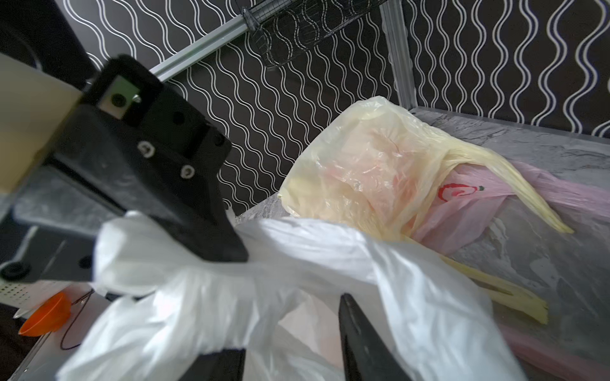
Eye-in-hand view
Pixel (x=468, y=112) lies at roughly 54 cm from the camera.
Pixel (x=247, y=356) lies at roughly 8 cm from the camera.
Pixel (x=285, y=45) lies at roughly 56 cm from the camera.
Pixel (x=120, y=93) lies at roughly 10 cm from the camera.
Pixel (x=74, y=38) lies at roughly 13 cm from the camera.
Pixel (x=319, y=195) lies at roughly 43 cm from the camera.
